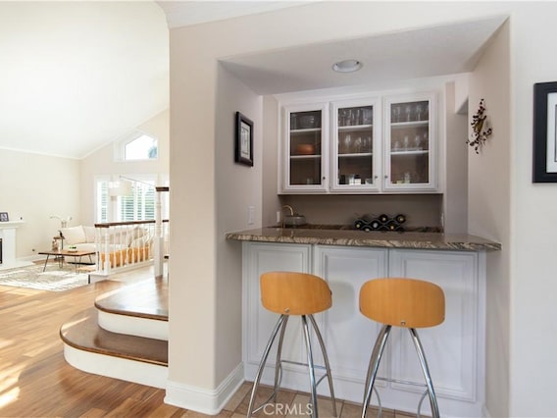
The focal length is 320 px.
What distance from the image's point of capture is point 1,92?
5101 millimetres

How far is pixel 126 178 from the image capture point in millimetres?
7810

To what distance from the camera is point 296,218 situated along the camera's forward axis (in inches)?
136

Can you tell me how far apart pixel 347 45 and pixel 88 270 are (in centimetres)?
572

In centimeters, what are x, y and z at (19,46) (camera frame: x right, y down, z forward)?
(-349, -219, 427)

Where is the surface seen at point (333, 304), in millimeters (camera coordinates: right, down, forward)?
(372, 642, 2153)

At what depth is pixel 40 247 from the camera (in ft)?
24.1

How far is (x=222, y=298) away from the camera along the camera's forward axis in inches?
83.0

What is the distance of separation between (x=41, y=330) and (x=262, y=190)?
2692mm

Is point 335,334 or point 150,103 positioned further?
point 150,103

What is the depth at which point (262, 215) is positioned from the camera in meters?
2.86

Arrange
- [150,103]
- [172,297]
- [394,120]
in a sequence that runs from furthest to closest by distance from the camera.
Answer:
[150,103] → [394,120] → [172,297]

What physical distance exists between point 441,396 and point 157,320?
82.3 inches

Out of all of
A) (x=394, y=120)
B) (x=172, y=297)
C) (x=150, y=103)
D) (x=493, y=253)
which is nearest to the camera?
(x=493, y=253)

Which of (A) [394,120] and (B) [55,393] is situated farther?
(A) [394,120]

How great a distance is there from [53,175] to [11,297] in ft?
14.0

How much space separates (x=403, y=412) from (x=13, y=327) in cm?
376

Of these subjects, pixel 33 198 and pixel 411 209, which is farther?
pixel 33 198

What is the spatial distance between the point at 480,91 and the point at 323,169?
152 centimetres

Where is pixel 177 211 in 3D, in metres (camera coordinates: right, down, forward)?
(-0.67, 0.02, 2.11)

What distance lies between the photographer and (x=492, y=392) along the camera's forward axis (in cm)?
177

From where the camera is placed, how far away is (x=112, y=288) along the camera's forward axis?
15.3ft

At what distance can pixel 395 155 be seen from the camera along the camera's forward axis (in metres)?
3.13
